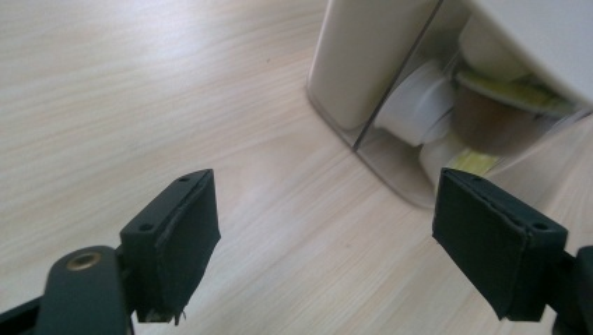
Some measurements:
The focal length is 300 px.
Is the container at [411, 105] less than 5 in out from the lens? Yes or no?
No.

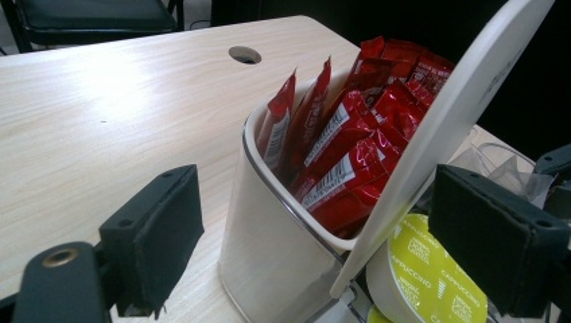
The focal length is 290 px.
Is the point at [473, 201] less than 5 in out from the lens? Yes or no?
Yes.

